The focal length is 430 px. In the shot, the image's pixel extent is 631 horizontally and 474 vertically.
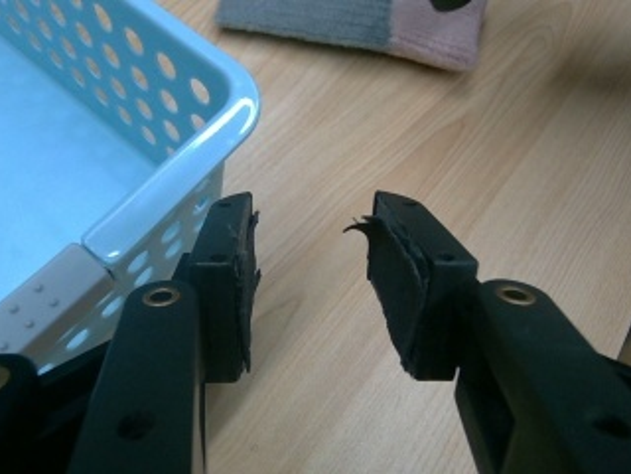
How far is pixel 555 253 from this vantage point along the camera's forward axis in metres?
0.220

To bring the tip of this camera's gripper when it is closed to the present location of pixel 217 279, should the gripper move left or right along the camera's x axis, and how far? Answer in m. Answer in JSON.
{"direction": "left", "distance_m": 0.020}

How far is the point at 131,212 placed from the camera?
9.6 cm

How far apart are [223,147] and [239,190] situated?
0.298 feet

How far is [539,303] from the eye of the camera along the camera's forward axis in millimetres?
75

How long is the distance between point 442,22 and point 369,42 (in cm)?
4.4

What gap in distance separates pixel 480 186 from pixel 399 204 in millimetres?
144

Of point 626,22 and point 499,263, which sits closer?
point 499,263

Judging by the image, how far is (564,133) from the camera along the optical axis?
0.850 feet

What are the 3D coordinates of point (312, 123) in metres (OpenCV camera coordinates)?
(-0.002, -0.060, 0.225)

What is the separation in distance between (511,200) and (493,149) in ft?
0.107

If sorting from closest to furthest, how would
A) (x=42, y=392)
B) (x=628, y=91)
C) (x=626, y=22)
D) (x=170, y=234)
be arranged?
(x=42, y=392)
(x=170, y=234)
(x=628, y=91)
(x=626, y=22)

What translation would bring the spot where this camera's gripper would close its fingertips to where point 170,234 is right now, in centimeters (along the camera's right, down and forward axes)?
(-5.2, -0.3, 3.2)

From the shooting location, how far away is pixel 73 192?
180 mm

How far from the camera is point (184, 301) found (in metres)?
0.073

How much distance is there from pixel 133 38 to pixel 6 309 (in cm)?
9.7

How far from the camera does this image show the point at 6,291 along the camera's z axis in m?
0.157

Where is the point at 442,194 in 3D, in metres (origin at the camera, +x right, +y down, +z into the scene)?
(0.064, -0.022, 0.222)

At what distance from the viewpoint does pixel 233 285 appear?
0.261 ft

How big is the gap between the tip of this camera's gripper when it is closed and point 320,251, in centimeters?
8.3

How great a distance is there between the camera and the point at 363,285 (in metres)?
0.192

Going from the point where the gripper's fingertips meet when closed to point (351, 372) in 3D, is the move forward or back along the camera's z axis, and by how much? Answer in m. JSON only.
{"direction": "forward", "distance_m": 0.062}

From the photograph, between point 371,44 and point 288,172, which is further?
point 371,44

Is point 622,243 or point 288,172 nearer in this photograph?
point 288,172

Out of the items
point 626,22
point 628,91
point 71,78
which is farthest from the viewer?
point 626,22

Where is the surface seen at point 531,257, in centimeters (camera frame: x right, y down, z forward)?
(10.5, 1.0, 21.6)

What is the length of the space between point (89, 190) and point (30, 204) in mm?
24
